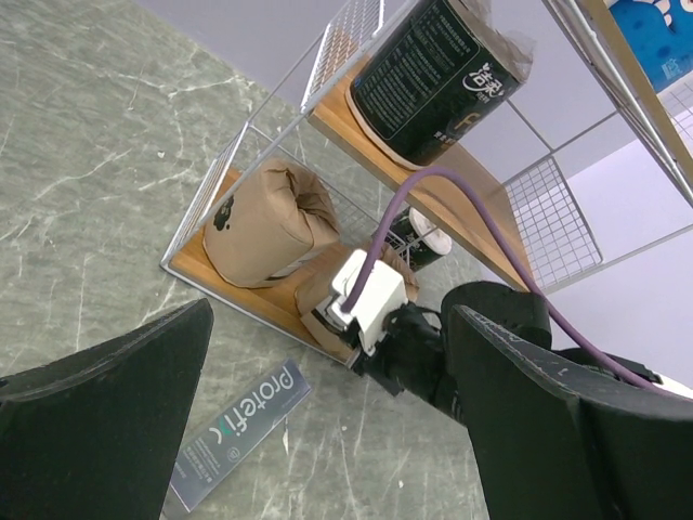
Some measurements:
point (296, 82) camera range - 76.2 centimetres
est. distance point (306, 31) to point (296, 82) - 9.4 centimetres
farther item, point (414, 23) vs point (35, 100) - point (35, 100)
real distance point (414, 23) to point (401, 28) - 1.2 centimetres
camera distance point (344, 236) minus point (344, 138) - 39.1 centimetres
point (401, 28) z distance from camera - 30.8 centimetres
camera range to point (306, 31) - 69.0 centimetres
